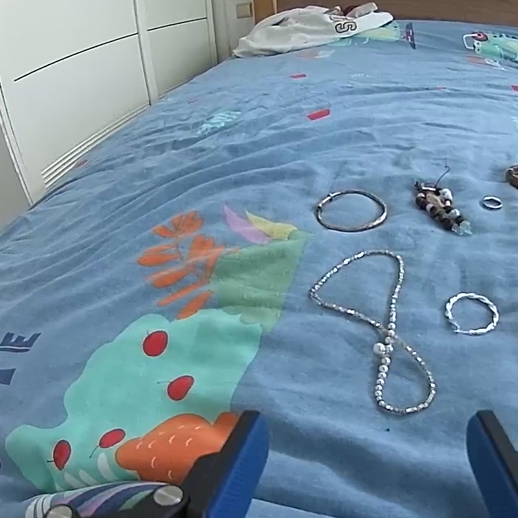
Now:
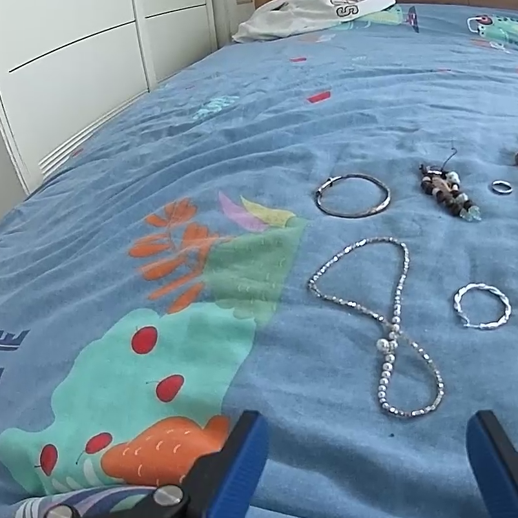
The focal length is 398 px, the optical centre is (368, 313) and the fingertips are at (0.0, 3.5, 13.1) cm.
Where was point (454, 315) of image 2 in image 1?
[445, 322]
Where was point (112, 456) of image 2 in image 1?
[125, 450]
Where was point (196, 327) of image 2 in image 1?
[205, 332]
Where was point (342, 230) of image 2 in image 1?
[341, 243]
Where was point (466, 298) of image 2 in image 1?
[457, 306]
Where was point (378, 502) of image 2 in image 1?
[375, 490]
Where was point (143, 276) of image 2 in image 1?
[152, 283]
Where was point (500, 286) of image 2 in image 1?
[488, 295]
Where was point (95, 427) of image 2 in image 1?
[108, 423]
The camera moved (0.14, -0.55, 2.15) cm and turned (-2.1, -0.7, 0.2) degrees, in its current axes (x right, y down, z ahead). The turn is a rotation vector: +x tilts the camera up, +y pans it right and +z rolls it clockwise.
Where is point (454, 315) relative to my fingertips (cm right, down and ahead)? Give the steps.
Same point in image 1: (445, 322)
Lens distortion: small
Corrected for the turn = (445, 322) rotated by (2.1, 0.7, -0.2) degrees = (450, 307)
Disparity in y = 307 − 315 = -8 px, too small to triangulate
Depth ≈ 26.2 cm
Right of the camera = (x − centre x) × depth / focal length = (454 − 368) × 26.2 / 398 = 5.7 cm
Down from the camera = (y − centre y) × depth / focal length = (315 − 313) × 26.2 / 398 = 0.1 cm
From the fingertips = (right, down, depth) − fingertips = (5.7, 0.1, 26.2) − (0.0, 3.5, 13.1) = (5.7, -3.4, 13.1) cm
Between the fingers? no
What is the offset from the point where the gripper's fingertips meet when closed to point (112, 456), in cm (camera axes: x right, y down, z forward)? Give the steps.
Same point in image 1: (125, 450)
Lens distortion: too large to triangulate
Depth ≈ 18.4 cm
Right of the camera ≈ -14.9 cm
Down from the camera ≈ 8.3 cm
From the fingertips = (right, down, depth) − fingertips = (-14.9, 8.3, 18.4) − (0.0, 3.5, 13.1) = (-14.9, 4.8, 5.3) cm
Between the fingers? no
